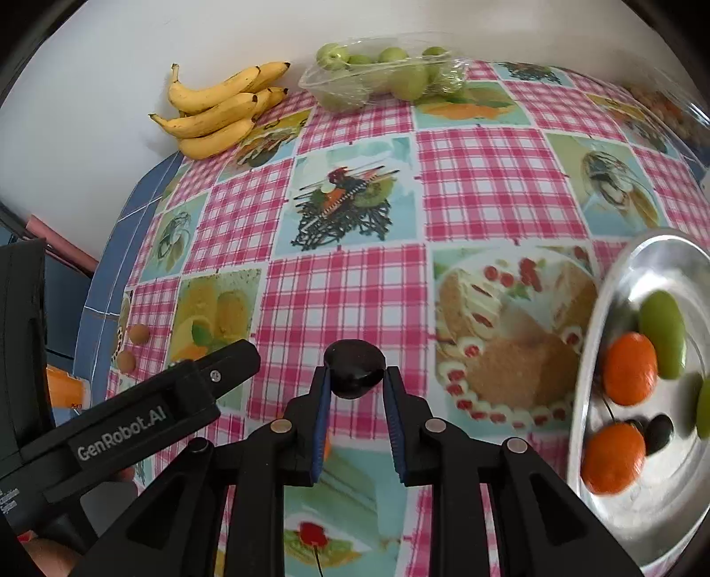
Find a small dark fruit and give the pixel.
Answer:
(659, 435)

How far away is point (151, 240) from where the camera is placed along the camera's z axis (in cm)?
32.1

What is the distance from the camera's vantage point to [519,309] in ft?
0.461

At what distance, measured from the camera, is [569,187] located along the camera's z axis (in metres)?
0.149

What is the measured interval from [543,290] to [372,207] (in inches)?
5.37

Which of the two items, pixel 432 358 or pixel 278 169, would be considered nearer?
pixel 432 358

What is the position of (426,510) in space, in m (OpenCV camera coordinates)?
(0.041, 0.117, 0.118)

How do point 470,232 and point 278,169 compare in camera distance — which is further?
point 278,169

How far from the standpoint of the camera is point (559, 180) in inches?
6.04

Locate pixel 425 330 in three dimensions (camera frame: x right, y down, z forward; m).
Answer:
(0.042, 0.015, 0.157)

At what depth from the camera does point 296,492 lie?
0.144m

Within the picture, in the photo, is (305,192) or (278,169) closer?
(305,192)

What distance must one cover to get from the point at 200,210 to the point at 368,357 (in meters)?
0.296

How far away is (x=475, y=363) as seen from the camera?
0.141 metres

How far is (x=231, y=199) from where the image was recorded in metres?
0.269

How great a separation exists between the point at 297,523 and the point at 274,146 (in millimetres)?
370

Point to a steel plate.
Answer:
(620,284)

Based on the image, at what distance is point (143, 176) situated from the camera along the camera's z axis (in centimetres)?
49.8

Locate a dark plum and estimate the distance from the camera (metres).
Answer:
(353, 366), 0.121 metres

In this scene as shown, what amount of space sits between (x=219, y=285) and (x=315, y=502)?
195 mm
